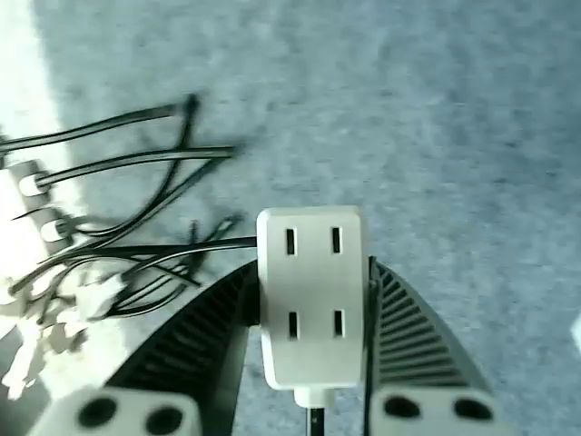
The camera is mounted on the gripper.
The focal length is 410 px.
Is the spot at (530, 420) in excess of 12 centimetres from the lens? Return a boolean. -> True
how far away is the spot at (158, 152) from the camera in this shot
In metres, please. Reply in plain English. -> The distance between the lens and the spot at (158, 152) is 0.217 metres.
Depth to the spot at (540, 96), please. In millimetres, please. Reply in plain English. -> Seen from the camera, the spot at (540, 96) lies at a depth of 157 millimetres.
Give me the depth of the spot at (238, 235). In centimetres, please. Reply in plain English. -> The spot at (238, 235) has a depth from the camera of 22.1 centimetres.
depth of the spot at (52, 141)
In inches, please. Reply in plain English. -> In camera coordinates, the spot at (52, 141) has a depth of 9.3 inches.
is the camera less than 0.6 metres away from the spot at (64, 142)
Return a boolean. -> True
